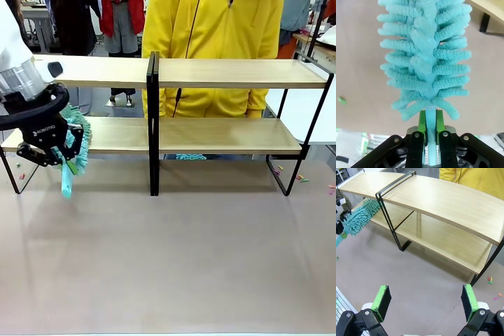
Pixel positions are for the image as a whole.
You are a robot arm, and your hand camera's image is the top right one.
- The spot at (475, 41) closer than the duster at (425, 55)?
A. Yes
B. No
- B. No
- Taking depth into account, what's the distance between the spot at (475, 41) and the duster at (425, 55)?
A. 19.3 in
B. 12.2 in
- B. 12.2 in
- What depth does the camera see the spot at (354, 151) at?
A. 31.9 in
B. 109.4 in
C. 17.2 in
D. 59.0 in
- C. 17.2 in
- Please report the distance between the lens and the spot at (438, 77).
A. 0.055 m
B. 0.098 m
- B. 0.098 m
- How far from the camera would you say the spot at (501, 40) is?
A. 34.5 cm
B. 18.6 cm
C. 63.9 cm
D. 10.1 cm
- A. 34.5 cm
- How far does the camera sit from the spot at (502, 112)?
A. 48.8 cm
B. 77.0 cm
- A. 48.8 cm
